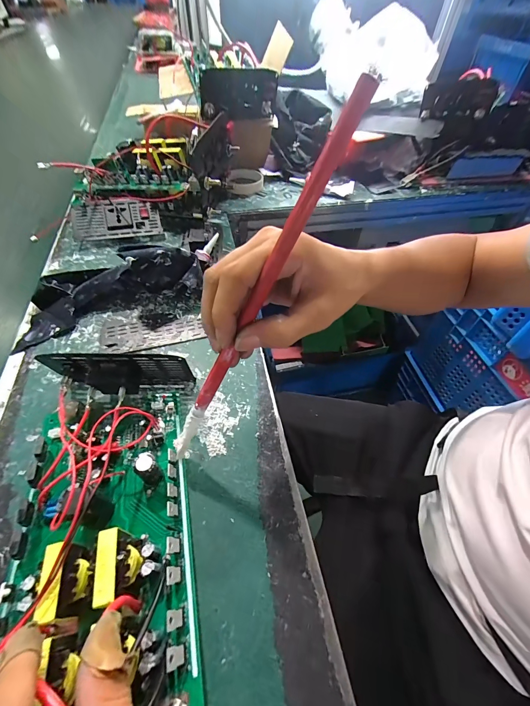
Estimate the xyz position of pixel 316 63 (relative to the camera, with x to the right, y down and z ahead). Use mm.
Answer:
(147, -826, 825)

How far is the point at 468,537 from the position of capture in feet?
0.991

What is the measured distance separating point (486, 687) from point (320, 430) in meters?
0.309

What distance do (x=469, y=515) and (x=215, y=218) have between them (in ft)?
1.857

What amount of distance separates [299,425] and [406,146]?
63.8cm

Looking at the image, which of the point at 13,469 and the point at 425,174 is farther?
the point at 425,174

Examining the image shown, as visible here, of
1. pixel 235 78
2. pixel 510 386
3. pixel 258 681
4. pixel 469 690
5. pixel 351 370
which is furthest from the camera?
pixel 351 370

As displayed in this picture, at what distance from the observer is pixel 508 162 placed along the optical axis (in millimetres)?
628

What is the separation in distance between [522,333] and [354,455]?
373mm

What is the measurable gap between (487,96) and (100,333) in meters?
0.816

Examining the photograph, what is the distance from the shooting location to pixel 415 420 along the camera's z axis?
1.487 feet

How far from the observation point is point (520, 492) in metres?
0.269

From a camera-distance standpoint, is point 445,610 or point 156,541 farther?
point 445,610

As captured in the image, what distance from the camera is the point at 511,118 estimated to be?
2.021 feet

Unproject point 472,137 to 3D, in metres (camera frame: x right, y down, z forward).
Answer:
(0.441, -0.460, 0.616)

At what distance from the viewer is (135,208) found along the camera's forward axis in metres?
0.483

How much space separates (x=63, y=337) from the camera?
13.74 inches

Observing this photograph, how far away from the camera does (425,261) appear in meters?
0.293

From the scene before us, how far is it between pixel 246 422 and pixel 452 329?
0.656 m

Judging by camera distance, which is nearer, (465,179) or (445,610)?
(445,610)

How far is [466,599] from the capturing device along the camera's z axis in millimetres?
305

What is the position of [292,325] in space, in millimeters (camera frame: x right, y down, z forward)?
(17, -17, 178)

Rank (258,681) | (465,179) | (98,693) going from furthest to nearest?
(465,179) > (258,681) > (98,693)
